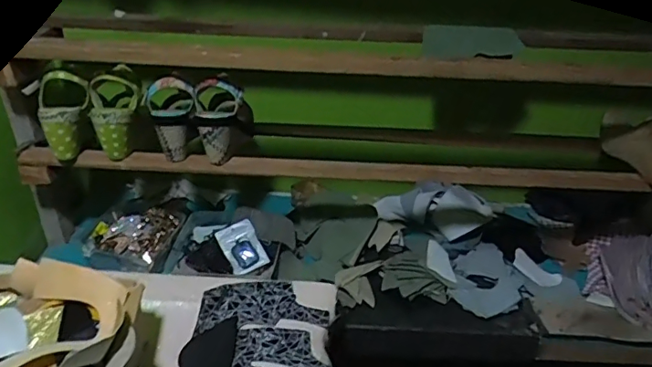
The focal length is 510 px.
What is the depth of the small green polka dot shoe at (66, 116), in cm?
83.2
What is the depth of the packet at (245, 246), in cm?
95.4
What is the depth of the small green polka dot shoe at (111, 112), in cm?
83.3
